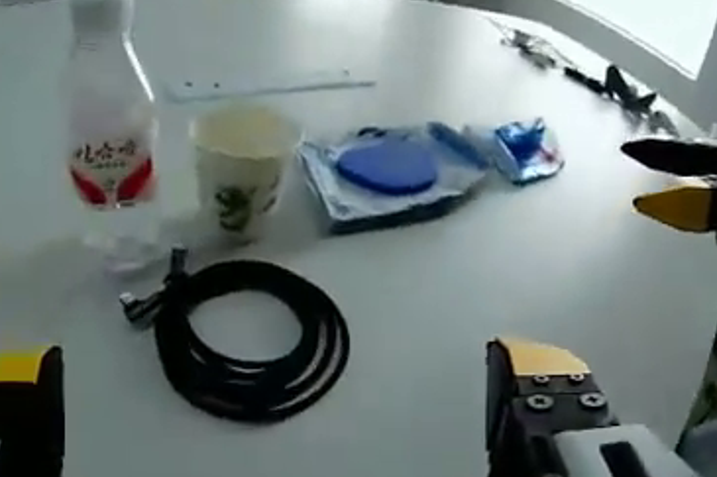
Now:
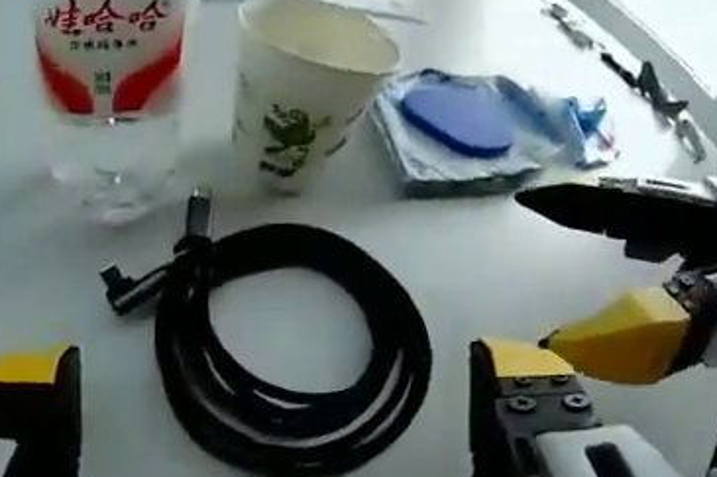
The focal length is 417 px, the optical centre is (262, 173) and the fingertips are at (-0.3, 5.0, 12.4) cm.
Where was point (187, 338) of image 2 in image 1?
[176, 334]
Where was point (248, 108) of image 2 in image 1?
[204, 189]
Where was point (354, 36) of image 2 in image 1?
[266, 132]
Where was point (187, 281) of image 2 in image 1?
[175, 301]
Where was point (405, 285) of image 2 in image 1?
[329, 293]
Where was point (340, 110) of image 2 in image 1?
[263, 182]
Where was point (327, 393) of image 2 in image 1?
[273, 360]
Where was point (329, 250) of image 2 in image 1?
[269, 275]
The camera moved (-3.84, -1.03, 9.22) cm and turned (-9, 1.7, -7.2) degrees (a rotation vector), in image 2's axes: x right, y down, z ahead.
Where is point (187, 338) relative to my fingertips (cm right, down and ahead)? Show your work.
Match in image 1: (176, 334)
Lens distortion: small
Corrected for the turn = (176, 334) rotated by (9, -1.7, 7.2) degrees = (152, 251)
Disparity in y = 251 - 338 = -87 px
Pixels from centre = 251 - 173 = 78 px
Depth = (focal length × move down - pixels from centre × move ahead) / disparity = (417 × (-1.03) - 78 × 9.22) / (-87) = (-429.51 - 719.16) / (-87) = -1148.67 / (-87) = 13.2 cm
Right of the camera ≈ -2.5 cm
Down from the camera ≈ 5.6 cm
From the fingertips = (right, down, depth) - fingertips = (-2.5, 5.6, 13.2) - (-0.3, 5.0, 12.4) = (-2.2, 0.6, 0.8) cm
Between the fingers? maybe
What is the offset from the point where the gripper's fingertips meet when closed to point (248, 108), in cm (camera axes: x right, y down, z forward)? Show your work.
Match in image 1: (204, 189)
Lens distortion: small
Corrected for the turn = (204, 189) rotated by (9, -1.7, 7.2) degrees = (193, 115)
Disparity in x = 193 - 248 = -55 px
Pixels from centre = 193 - 262 = -69 px
Depth = (focal length × move right - pixels from centre × move ahead) / disparity = (417 × (-3.84) - (-69) × 9.22) / (-55) = (-1601.28 - (-636.18)) / (-55) = -965.1 / (-55) = 17.5 cm
Right of the camera = (x - centre x) × depth / focal length = (248 - 262) × 17.5 / 417 = -0.6 cm
Down from the camera = (y - centre y) × depth / focal length = (108 - 173) × 17.5 / 417 = -2.7 cm
From the fingertips = (right, down, depth) - fingertips = (-0.6, -2.7, 17.5) - (-0.3, 5.0, 12.4) = (-0.3, -7.7, 5.1) cm
Between the fingers? no
